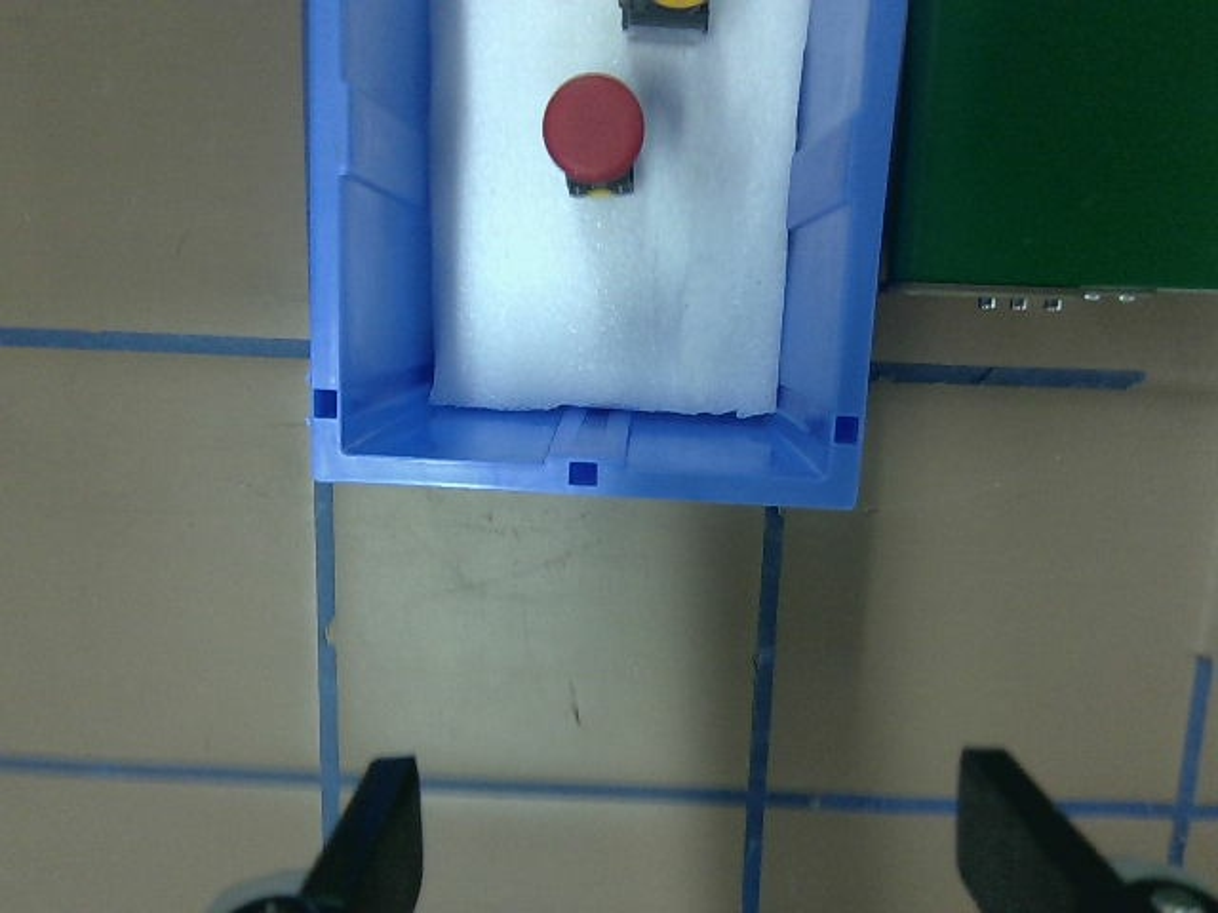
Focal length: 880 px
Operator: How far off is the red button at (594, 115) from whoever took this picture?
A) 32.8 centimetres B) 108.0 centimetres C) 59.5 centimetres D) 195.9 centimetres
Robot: A
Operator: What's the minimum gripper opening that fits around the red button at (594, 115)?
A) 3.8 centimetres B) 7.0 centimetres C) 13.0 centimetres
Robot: A
